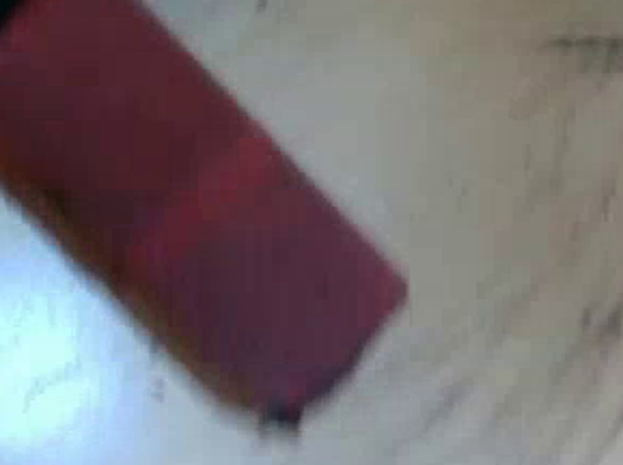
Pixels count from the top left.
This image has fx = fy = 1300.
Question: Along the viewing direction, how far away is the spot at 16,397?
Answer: Estimated at 306 millimeters.

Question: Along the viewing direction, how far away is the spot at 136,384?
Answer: Estimated at 317 millimeters.

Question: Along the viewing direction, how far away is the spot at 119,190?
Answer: Estimated at 119 millimeters.

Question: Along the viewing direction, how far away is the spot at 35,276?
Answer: Estimated at 310 millimeters.

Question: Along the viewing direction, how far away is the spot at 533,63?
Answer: Estimated at 366 millimeters.

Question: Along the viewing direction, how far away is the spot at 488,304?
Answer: Estimated at 355 millimeters.

